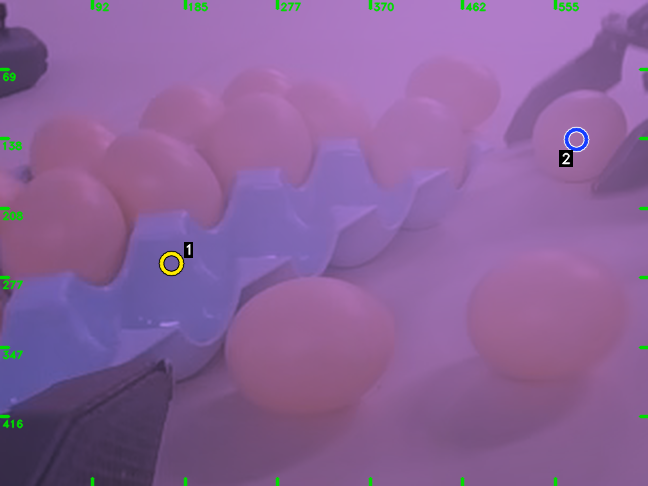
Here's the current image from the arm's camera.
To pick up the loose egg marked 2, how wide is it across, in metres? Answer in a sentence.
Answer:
The real-world width of the loose egg marked 2 is close to 0.036 m.
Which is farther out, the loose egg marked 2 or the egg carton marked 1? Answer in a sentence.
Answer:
Between the loose egg marked 2 and the egg carton marked 1, the more distant from the lens is the loose egg.
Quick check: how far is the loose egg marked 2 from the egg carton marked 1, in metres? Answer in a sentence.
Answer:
A string stretched from the loose egg marked 2 to the egg carton marked 1 would measure 0.193 m.
